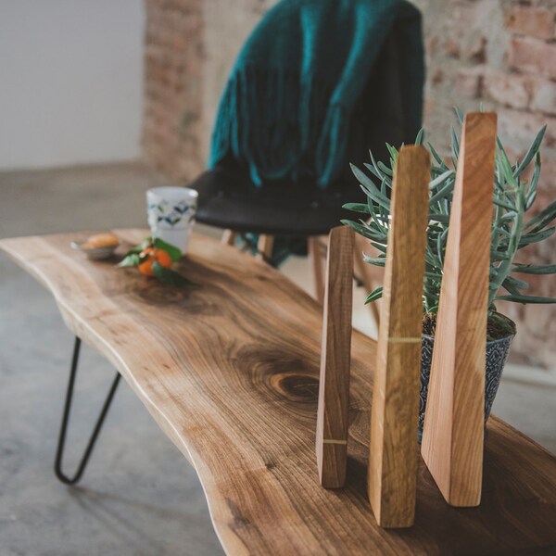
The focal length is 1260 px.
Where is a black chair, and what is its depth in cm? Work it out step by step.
Pixel: (308, 198)
Opposite edges: (226, 241), (402, 102)
Size in pixels = √((402 − 226)² + (241 − 102)²) = 224 px
Actual size ≈ 48.9 cm
Distance from the camera = focal length × actual size ÷ size in pixels = 1260 × 48.9 ÷ 224 = 275.1 cm
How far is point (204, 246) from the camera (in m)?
2.312
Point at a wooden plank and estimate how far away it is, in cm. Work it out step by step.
Pixel: (463, 324)
Opposite edges: (452, 505), (477, 113)
Size in pixels = √((477 − 452)² + (505 − 113)²) = 393 px
Actual size ≈ 44.3 cm
Distance from the camera = focal length × actual size ÷ size in pixels = 1260 × 44.3 ÷ 393 = 142.0 cm
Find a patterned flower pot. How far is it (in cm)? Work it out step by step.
Pixel: (491, 375)
Opposite edges: (421, 389), (509, 351)
Size in pixels = √((509 − 421)² + (389 − 351)²) = 96 px
Actual size ≈ 11.6 cm
Distance from the camera = focal length × actual size ÷ size in pixels = 1260 × 11.6 ÷ 96 = 152.2 cm
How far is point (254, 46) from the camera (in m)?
2.849
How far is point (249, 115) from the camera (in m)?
2.843
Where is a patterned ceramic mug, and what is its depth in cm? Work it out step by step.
Pixel: (171, 214)
Opposite edges: (168, 187), (183, 253)
Size in pixels = √((183 − 168)² + (253 − 187)²) = 68 px
Actual size ≈ 11.7 cm
Distance from the camera = focal length × actual size ÷ size in pixels = 1260 × 11.7 ÷ 68 = 216.8 cm
